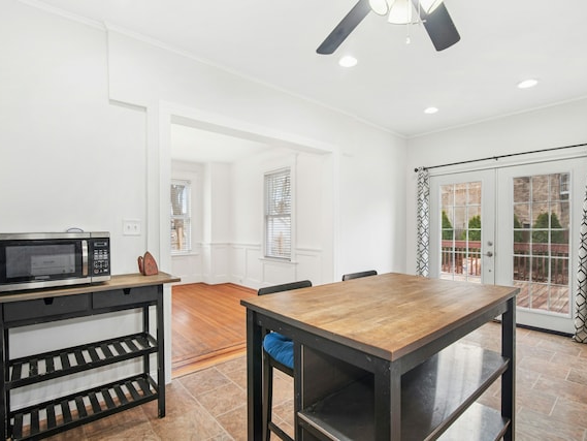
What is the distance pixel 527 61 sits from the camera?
2.75 metres

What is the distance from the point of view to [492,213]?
4152 mm

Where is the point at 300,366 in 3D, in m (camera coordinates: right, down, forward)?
(0.03, 0.57, 1.23)

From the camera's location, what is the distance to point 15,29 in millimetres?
2044

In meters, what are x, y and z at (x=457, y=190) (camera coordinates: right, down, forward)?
(2.36, -0.43, 4.53)

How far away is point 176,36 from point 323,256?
109 inches

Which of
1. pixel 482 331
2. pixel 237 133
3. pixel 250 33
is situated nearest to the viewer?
pixel 250 33

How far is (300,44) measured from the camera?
8.40 feet

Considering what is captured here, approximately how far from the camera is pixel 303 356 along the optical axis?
4.03 ft

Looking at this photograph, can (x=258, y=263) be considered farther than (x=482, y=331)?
Yes

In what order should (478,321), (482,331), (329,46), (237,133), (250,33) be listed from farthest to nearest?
(482,331) > (237,133) > (250,33) > (329,46) > (478,321)

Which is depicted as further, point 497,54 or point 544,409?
point 497,54

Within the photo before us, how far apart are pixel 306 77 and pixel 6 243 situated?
264cm

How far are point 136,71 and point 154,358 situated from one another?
2.21 meters

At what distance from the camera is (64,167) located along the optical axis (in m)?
2.19

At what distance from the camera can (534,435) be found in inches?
75.8

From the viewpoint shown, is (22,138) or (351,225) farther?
(351,225)

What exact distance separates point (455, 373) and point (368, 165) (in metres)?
3.26

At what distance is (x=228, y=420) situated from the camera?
2.11m

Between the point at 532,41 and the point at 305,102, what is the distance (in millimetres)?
2066

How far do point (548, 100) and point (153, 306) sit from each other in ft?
15.2

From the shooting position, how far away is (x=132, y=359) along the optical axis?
2.44m

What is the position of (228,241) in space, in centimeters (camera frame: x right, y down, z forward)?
(-142, 45, 700)
